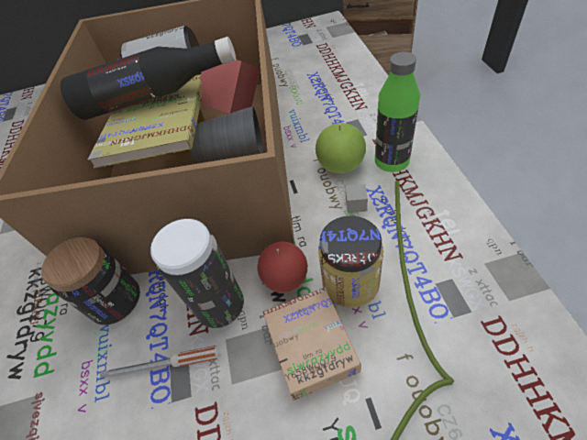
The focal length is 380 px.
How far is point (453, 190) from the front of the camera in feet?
1.762

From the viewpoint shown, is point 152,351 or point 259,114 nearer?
point 152,351

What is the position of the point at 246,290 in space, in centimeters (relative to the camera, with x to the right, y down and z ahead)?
(-5.9, 8.8, 48.2)

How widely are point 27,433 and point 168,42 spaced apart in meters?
0.529

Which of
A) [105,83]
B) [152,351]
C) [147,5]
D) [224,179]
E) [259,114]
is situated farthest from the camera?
[147,5]

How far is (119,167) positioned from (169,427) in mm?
431

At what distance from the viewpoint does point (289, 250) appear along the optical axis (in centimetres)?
44.4

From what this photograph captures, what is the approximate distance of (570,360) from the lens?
38.8 cm

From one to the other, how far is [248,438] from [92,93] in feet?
1.508

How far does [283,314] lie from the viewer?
16.78 inches

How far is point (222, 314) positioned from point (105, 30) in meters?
0.530

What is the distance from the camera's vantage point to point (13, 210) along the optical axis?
0.399m

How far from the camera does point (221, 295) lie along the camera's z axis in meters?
0.404

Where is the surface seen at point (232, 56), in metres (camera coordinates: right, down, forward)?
(-0.079, -0.213, 0.498)

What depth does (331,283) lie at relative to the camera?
0.416 m

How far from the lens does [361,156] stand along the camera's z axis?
54.8 centimetres

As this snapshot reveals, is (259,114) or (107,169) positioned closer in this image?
(107,169)

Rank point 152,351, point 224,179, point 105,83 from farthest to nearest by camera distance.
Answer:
point 105,83 → point 152,351 → point 224,179

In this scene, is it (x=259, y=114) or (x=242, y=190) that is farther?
(x=259, y=114)

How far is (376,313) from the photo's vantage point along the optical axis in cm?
44.2

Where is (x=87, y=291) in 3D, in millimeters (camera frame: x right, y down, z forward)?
(-221, 77, 411)

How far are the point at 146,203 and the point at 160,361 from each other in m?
0.177

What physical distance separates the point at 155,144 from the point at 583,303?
1.452 metres
